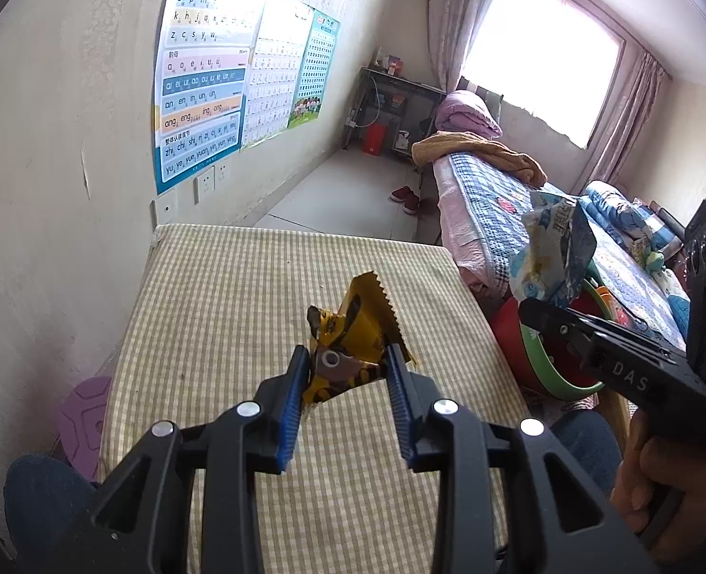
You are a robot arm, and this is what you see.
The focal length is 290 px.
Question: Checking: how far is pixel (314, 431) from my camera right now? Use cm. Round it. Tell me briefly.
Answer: Roughly 28 centimetres.

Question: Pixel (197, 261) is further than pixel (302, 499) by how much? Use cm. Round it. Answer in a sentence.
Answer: It's 17 centimetres farther away.

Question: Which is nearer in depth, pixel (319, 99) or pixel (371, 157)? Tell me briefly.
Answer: pixel (319, 99)

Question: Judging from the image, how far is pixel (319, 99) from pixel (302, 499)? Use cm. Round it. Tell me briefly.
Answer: Estimated: 168 centimetres.

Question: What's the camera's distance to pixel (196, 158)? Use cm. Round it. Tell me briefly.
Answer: Maybe 67 centimetres.

